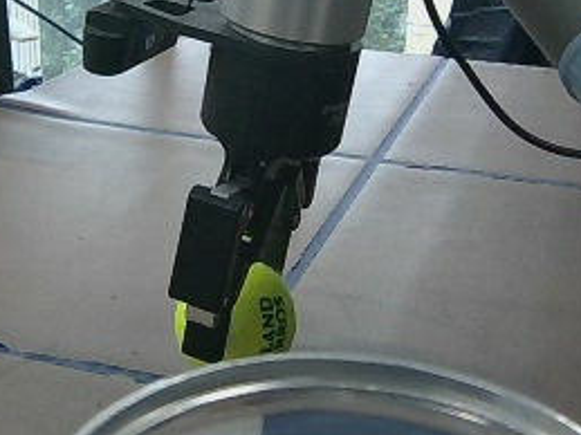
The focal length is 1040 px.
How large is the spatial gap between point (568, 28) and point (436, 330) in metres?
0.260

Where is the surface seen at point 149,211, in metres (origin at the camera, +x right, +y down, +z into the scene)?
(-0.111, -0.005, 0.819)

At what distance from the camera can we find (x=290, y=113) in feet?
1.543

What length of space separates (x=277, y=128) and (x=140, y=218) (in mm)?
351

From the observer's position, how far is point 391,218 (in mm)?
818

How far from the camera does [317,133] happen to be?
18.96 inches

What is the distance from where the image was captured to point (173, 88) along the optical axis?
1136mm

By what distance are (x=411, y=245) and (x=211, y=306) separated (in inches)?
11.96

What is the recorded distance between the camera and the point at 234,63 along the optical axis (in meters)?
0.464

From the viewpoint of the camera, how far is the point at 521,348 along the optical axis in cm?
64.3

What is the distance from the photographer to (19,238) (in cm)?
76.5

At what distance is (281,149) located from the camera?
480 millimetres

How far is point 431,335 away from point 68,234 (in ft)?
0.937

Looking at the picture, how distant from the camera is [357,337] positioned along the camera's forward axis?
2.125 feet

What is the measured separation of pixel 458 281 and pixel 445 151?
0.264m

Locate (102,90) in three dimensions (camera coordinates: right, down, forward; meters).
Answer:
(-0.204, -0.137, 1.120)

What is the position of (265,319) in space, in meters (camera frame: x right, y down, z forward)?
(-0.013, 0.052, 0.546)
